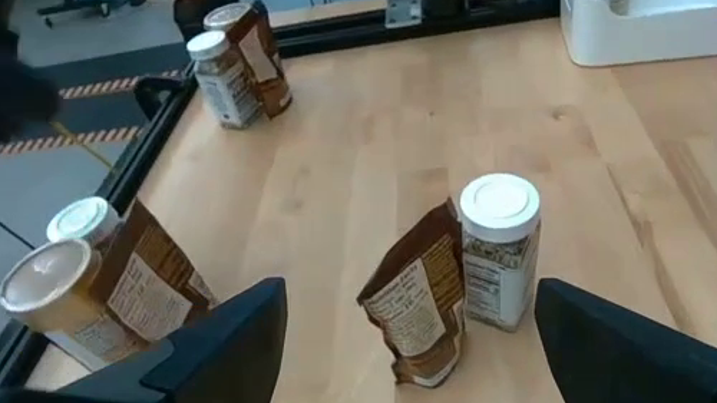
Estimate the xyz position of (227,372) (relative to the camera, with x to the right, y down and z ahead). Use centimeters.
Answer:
(-2.0, 2.6, 7.1)

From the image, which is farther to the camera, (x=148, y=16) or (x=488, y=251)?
(x=148, y=16)

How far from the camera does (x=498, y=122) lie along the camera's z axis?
484 mm

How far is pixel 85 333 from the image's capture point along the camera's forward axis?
11.52 inches

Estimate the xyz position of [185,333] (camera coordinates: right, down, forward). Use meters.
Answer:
(-0.028, 0.022, 0.076)

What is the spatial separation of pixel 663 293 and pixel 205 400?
341 mm

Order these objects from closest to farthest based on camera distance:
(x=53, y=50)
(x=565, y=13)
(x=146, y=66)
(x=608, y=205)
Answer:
(x=608, y=205) < (x=565, y=13) < (x=146, y=66) < (x=53, y=50)

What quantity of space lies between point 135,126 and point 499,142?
2.384 meters

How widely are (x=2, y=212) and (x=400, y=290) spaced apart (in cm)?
248.4

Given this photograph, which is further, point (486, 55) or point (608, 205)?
point (486, 55)

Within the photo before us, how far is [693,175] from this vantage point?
379 millimetres

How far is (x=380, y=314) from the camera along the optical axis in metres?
0.242

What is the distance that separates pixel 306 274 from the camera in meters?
0.391

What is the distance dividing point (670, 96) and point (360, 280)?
36.2cm

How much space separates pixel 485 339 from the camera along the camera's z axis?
0.315m

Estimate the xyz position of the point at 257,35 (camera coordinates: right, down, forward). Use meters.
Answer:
(-0.114, -0.188, 0.539)

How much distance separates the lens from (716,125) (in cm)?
41.6

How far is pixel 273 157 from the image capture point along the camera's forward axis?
1.714 ft

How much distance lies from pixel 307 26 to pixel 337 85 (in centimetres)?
16.6

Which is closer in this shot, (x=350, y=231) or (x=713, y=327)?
(x=713, y=327)

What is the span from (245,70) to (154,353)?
0.517 metres

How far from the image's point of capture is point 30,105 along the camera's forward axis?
196 mm

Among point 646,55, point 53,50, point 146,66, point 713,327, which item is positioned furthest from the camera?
point 53,50
